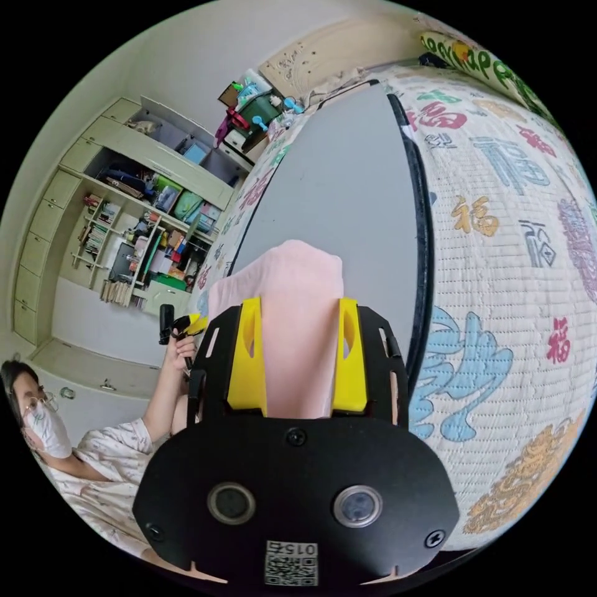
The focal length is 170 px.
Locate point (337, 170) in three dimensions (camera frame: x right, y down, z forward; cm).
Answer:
(10.1, -31.9, 34.8)

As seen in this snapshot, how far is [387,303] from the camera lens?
19.9 cm

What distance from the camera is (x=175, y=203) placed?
2.029 m

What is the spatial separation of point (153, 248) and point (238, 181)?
188.2 cm

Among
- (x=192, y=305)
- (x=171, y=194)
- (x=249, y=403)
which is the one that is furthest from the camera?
(x=171, y=194)

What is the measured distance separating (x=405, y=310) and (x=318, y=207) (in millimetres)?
277

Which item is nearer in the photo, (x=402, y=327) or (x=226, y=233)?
(x=402, y=327)

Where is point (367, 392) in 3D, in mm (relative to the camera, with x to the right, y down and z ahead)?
(29, 37, 63)

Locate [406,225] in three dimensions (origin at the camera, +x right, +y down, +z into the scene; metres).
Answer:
(0.159, -0.110, 0.209)

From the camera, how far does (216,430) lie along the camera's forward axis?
0.147 feet

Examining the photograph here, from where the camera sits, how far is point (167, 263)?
7.698 ft

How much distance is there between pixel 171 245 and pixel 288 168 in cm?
250.0

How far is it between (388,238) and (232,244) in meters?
0.607

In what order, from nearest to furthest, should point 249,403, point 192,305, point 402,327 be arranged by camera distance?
point 249,403 < point 402,327 < point 192,305

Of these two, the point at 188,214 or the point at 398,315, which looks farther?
the point at 188,214

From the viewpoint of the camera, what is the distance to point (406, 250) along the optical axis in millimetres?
201

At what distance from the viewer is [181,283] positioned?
252.9 centimetres

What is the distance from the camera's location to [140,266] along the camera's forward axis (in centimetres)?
189.7

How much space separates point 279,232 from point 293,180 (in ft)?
0.735

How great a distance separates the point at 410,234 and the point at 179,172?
3.124 m

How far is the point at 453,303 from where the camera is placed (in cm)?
15.8

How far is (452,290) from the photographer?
6.41 inches

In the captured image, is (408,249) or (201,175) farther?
(201,175)
